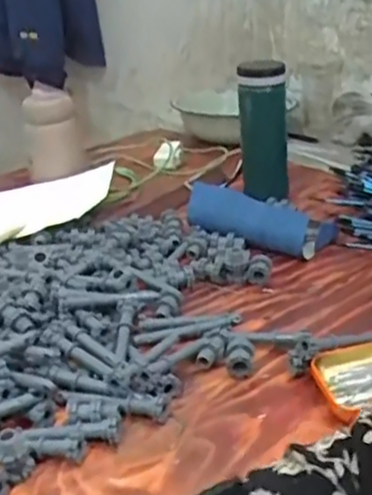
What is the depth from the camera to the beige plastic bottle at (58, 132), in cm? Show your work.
Edge pixels: (37, 81), (50, 180)
Physical size across the view ~ 14.1 cm
Size in the image = sqrt((50 - 37)**2 + (180 - 81)**2) = 100 px
Focal length ~ 690 px
Depth = focal length * physical size / size in the image = 690 * 14.1 / 100 = 97.3 cm
